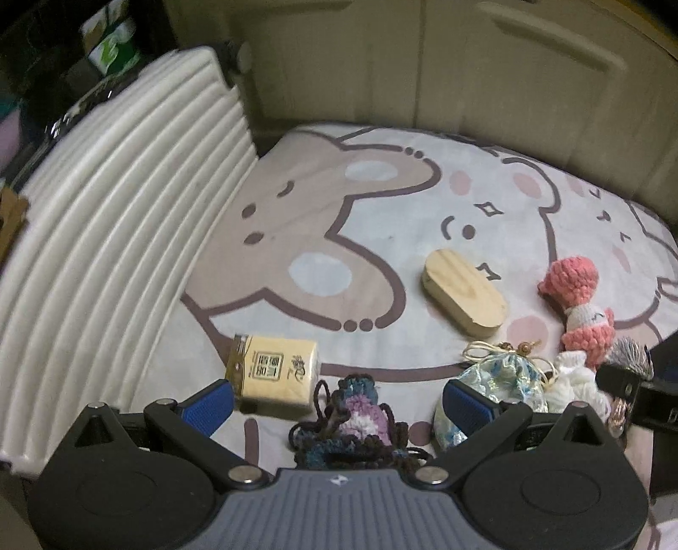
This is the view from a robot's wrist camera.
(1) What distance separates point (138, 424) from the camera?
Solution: 3.2in, roughly.
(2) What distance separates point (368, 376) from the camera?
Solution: 8.3in, roughly.
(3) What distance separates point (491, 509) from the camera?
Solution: 1.8in, roughly.
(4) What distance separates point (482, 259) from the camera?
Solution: 11.9in, roughly.
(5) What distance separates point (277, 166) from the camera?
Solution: 15.7in, roughly.
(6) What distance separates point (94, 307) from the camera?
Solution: 8.3in, roughly.
